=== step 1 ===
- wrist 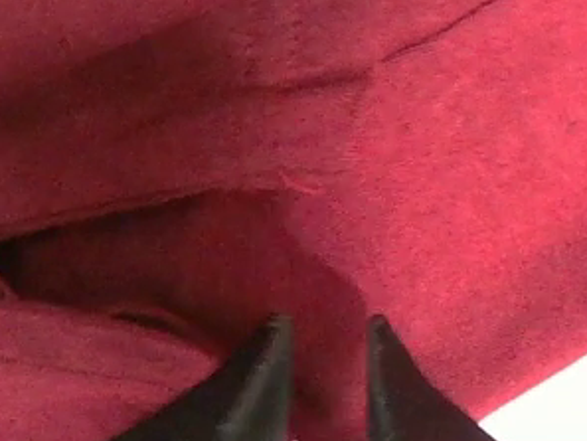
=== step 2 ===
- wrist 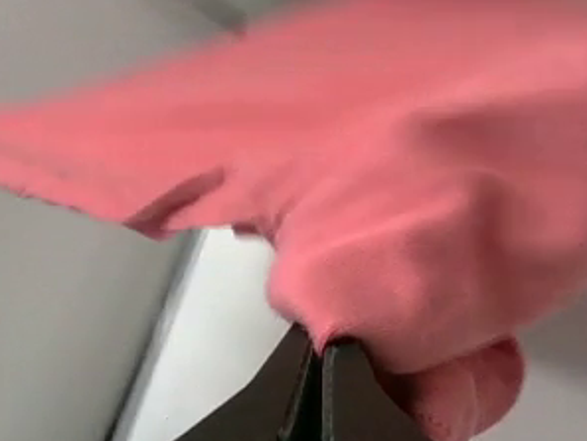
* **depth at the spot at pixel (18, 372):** 978 mm
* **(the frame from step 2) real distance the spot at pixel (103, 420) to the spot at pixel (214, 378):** 291 mm
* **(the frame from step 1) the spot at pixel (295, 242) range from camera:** 149 mm
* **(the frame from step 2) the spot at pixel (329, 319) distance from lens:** 131 mm
